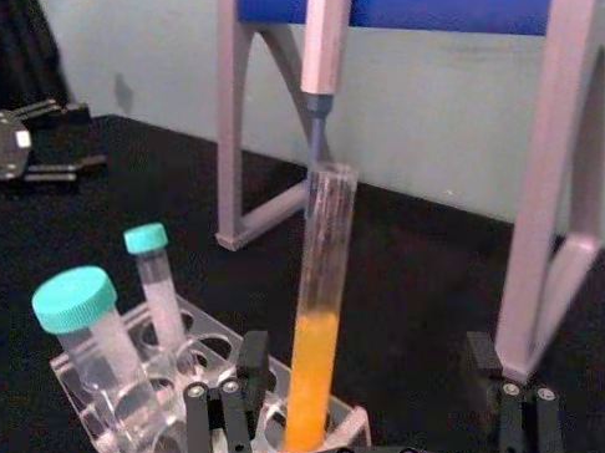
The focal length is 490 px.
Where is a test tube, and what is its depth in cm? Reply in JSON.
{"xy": [335, 182], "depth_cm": 18.2}
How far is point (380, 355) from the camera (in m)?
0.341
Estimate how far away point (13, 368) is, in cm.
35.5
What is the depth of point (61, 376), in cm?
25.3
